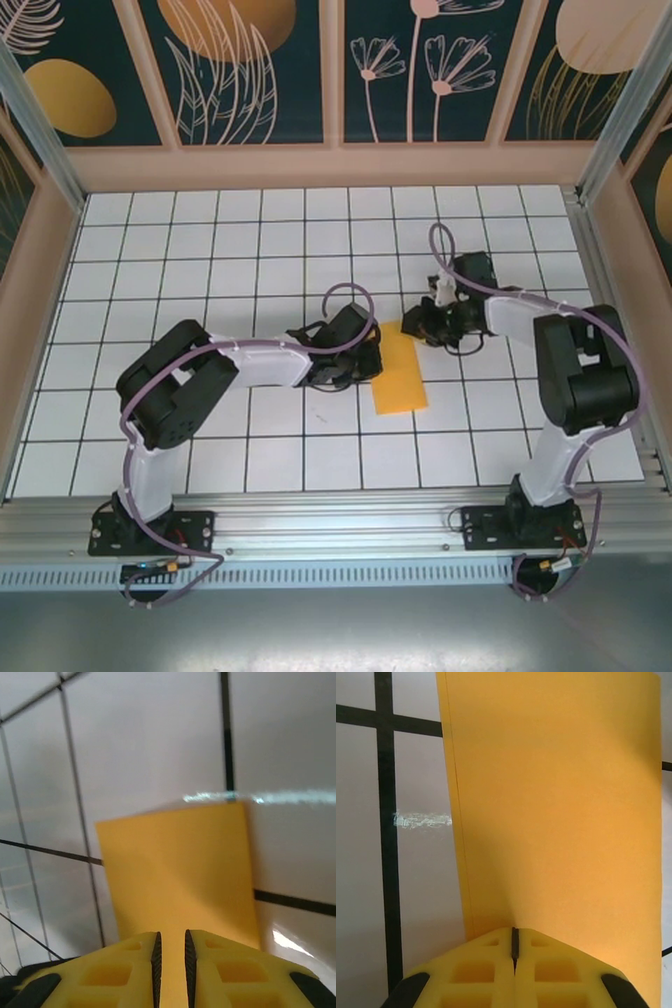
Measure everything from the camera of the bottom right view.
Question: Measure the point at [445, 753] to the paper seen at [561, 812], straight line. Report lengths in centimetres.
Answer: 4.6 centimetres

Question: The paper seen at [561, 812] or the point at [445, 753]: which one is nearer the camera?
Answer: The point at [445, 753]

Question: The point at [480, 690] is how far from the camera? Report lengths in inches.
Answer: 3.1 inches

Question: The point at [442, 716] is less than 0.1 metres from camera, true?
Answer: Yep

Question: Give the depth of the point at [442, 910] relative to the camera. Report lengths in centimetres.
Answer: 8.1 centimetres

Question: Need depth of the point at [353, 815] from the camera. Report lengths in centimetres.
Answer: 6.7 centimetres

